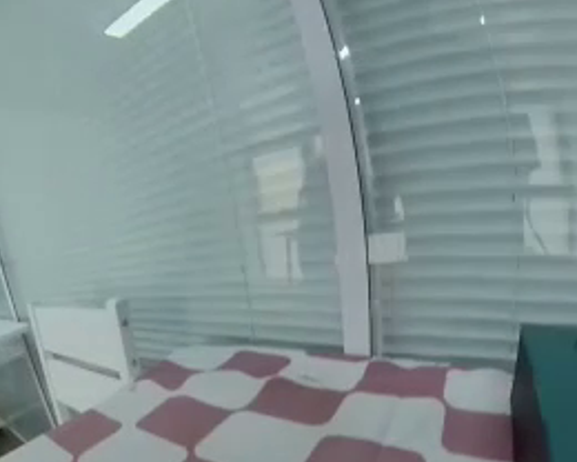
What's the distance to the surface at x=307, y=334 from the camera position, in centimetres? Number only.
43.6
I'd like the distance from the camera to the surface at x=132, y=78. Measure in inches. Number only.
19.5
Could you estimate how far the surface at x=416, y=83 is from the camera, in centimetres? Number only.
35.5
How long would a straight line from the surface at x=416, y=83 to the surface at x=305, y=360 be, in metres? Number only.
0.317
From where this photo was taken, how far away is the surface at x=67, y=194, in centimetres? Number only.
60.8
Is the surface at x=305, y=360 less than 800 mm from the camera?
yes
